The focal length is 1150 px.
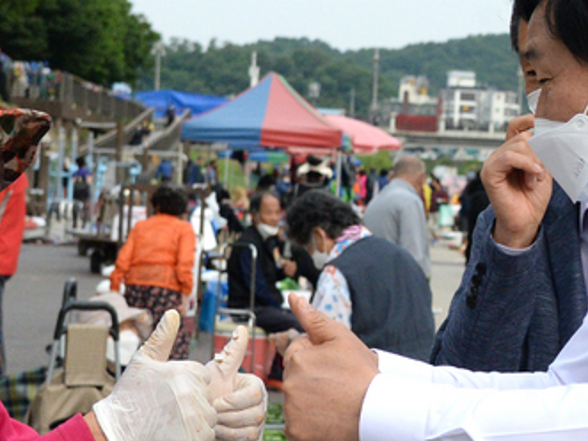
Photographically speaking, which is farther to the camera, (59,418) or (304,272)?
(304,272)

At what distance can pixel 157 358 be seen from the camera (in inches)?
68.5

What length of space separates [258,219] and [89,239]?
33.9 ft

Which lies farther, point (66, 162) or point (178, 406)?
point (66, 162)

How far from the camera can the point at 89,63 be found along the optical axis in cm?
6829

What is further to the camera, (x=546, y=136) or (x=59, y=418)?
(x=59, y=418)

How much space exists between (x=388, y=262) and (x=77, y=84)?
4091 cm

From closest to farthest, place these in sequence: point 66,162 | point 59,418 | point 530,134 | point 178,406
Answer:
1. point 178,406
2. point 530,134
3. point 59,418
4. point 66,162

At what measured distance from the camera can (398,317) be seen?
540 cm

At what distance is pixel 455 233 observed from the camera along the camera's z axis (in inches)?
1427

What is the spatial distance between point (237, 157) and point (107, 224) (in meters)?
14.2

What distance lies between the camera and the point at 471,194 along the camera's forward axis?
56.3ft

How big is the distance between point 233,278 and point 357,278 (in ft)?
15.8

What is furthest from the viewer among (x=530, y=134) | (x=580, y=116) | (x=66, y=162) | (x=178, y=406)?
(x=66, y=162)

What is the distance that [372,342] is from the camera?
536cm

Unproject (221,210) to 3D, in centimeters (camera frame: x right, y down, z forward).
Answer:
(-132, -17, 2104)

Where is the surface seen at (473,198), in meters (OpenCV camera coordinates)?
(2.53, -0.31, 16.27)

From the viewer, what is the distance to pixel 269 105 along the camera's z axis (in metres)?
14.9

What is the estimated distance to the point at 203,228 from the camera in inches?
542

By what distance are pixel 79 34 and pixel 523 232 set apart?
66.5 meters

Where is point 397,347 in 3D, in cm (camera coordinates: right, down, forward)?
(48, 60, 537)

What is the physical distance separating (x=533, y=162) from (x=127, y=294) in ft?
25.0

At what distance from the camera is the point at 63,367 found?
5.81 m
